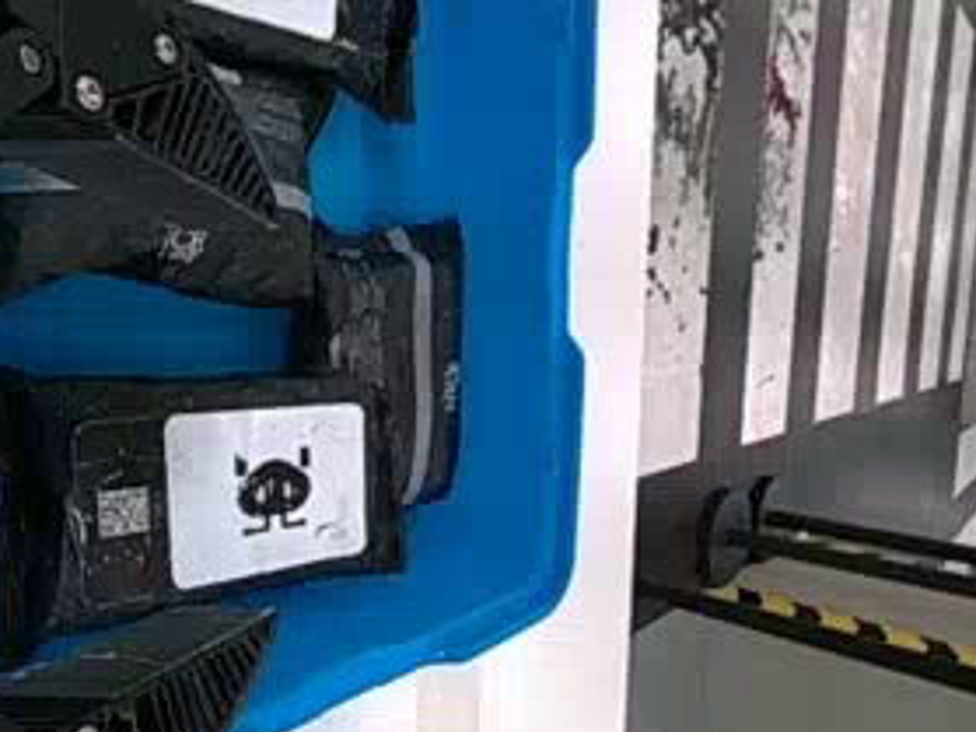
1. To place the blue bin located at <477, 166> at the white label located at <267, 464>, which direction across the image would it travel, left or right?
left
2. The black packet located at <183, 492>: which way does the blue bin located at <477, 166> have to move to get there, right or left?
left
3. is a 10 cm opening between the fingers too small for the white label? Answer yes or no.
no
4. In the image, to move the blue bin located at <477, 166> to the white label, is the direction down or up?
down
